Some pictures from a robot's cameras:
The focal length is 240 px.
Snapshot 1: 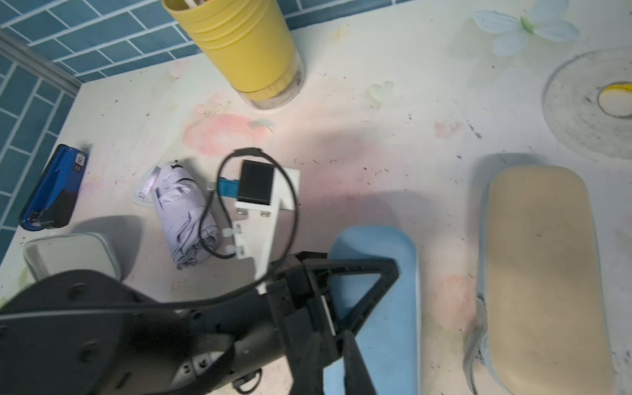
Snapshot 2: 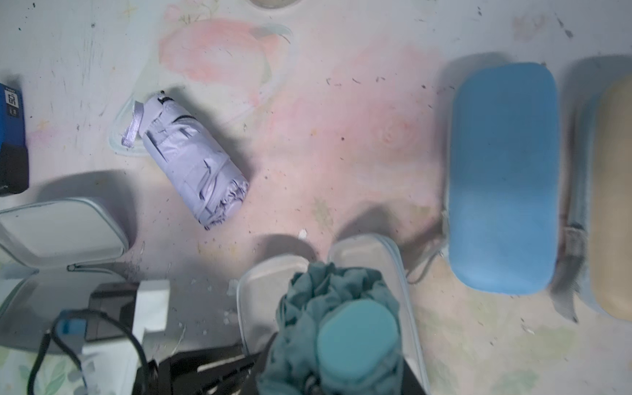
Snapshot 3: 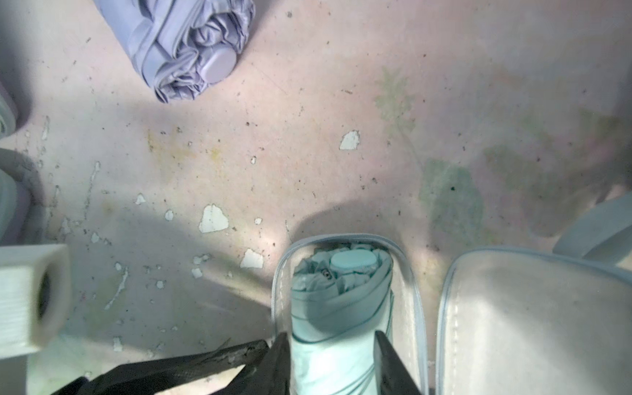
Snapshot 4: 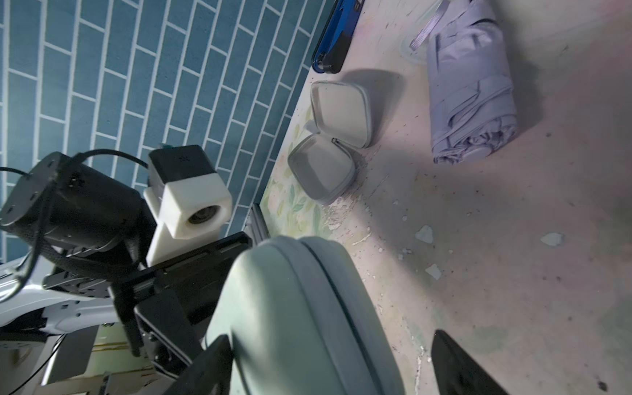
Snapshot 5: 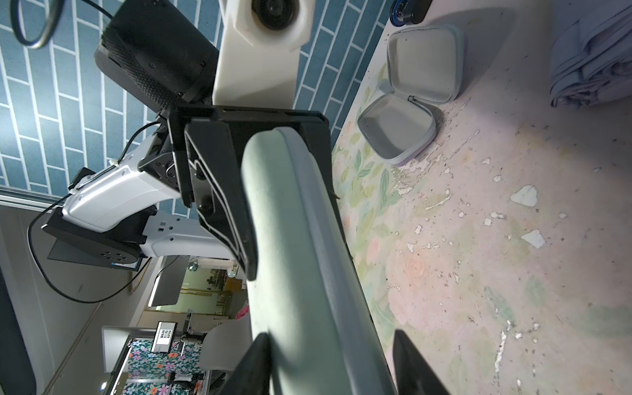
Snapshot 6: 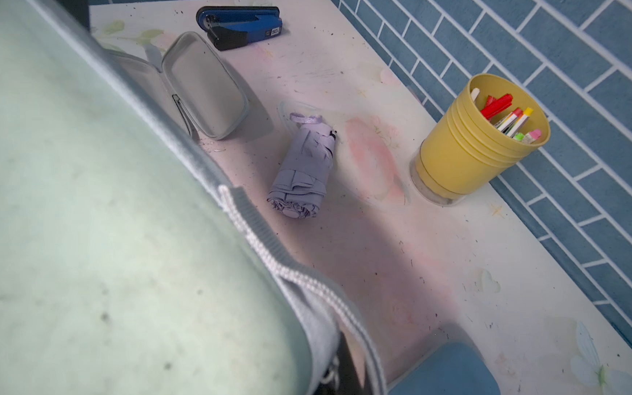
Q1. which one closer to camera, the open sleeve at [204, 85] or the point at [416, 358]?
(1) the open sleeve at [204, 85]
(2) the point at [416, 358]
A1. 2

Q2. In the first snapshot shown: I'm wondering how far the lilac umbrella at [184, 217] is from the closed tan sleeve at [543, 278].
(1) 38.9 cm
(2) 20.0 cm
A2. 1

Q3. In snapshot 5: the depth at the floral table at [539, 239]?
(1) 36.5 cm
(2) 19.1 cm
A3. 2

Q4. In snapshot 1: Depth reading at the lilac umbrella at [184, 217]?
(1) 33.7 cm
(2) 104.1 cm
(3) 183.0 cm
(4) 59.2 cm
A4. 1

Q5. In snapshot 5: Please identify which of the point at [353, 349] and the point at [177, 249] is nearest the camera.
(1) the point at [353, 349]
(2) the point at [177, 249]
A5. 1

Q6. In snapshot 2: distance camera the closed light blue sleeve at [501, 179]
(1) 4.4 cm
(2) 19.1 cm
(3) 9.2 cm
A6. 2

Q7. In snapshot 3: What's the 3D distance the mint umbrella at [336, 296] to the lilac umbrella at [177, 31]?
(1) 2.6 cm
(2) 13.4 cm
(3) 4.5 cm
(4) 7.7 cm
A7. 2

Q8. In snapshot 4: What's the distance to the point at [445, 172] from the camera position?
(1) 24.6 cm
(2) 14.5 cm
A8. 1

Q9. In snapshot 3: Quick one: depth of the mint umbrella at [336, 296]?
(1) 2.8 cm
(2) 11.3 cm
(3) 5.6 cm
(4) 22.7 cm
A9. 2

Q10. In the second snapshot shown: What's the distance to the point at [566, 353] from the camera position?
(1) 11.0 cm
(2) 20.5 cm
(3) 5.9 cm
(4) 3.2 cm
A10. 2

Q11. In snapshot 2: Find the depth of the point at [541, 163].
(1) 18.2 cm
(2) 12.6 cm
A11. 1

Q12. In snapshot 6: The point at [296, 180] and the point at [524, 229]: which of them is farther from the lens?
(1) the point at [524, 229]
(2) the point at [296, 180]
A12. 1

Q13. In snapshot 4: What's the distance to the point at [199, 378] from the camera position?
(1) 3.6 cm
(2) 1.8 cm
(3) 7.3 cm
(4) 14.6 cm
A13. 3

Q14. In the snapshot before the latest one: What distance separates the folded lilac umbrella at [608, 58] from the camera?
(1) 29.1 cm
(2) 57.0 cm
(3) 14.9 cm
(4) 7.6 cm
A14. 3

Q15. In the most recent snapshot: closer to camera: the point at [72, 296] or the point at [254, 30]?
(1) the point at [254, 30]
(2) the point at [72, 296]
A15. 2

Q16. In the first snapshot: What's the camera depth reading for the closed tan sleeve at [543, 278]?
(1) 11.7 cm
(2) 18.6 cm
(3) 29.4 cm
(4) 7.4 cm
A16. 2

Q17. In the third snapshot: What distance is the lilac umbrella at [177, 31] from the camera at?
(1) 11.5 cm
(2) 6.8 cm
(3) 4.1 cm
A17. 1

